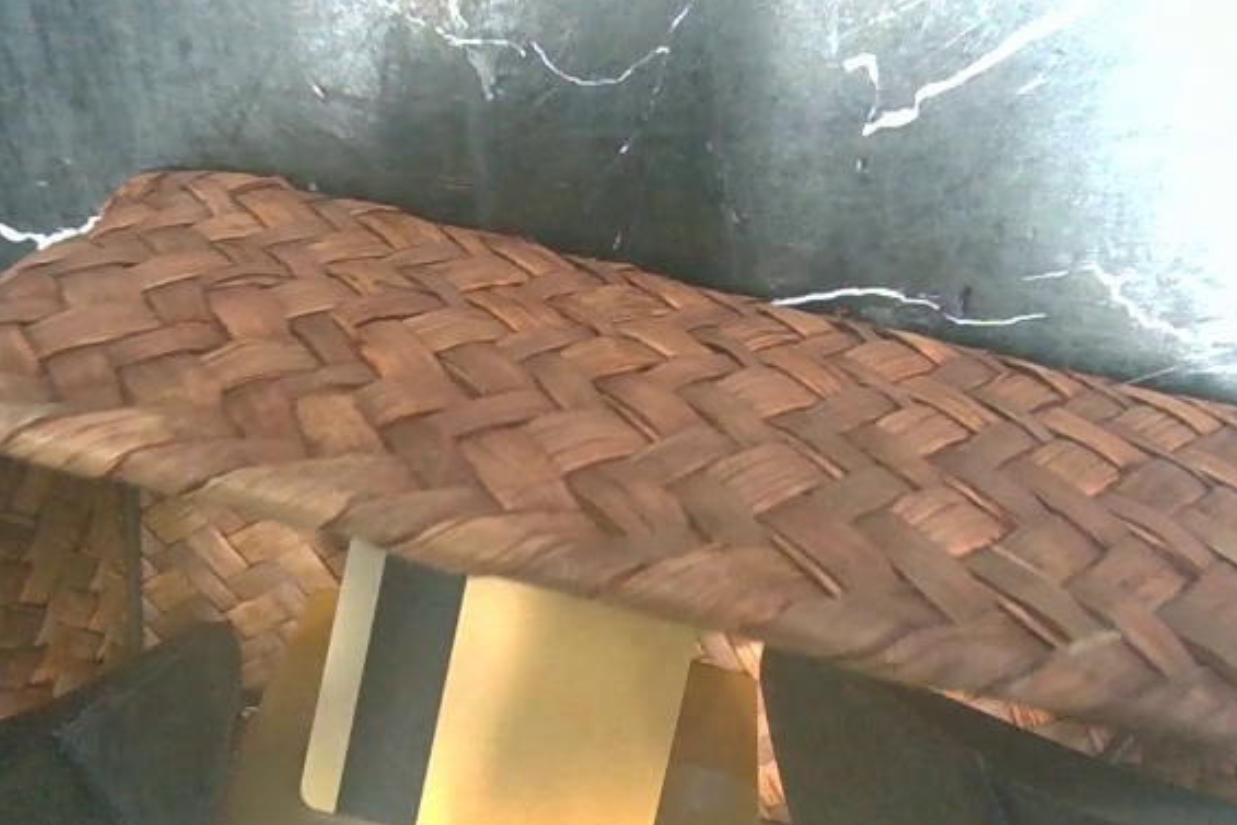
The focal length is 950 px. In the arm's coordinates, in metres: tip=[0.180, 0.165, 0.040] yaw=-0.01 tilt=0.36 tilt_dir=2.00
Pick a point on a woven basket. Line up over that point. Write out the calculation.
Woven basket: pixel (565, 419)
Where the gripper would land: (459, 627)
Gap right in the picture ≈ 0.017 m
Gap up in the picture ≈ 0.052 m
Picture right, in the arm's axes = (cos(yaw), sin(yaw)) = (cos(-0.01), sin(-0.01)) = (1.000, -0.010)
Picture up, in the arm's axes = (-sin(yaw), cos(yaw)) = (0.010, 1.000)
Move = gap right × picture right + gap up × picture up = 0.017 × (1.000, -0.010) + 0.052 × (0.010, 1.000) = (0.018, 0.052) m
Target = tip + move = (0.180, 0.165) + (0.018, 0.052) = (0.198, 0.217) m
Length of the move = √(0.018² + 0.052²) = 0.055 m
Lined up before moving (within 0.02 m)? 0.055 ≥ 0.02, so no
